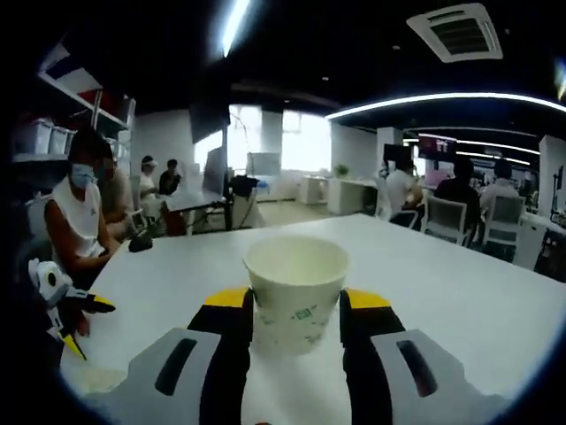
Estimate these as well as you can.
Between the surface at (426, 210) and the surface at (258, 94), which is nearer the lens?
The surface at (426, 210).
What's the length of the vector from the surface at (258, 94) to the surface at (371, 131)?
4.7 m.
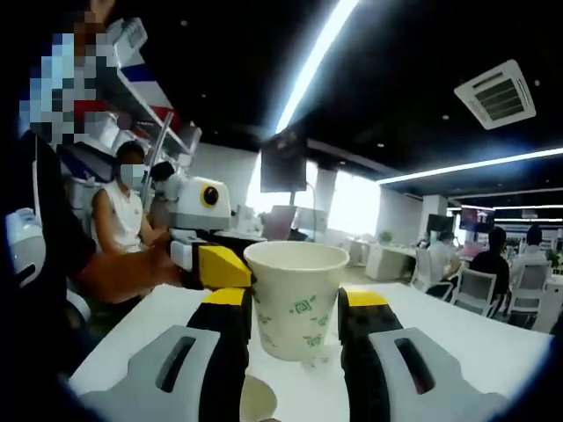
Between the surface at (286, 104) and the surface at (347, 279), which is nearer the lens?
The surface at (286, 104).
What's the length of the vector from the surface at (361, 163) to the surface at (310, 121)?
2.0 m.
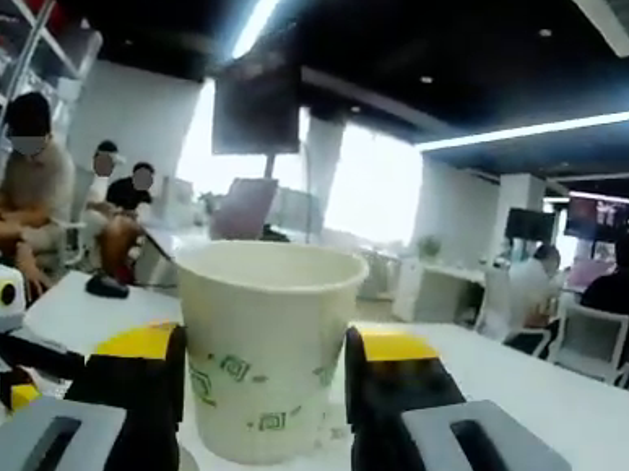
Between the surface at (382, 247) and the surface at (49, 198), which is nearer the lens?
The surface at (49, 198).
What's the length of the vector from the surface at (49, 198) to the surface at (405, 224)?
5.5 m.
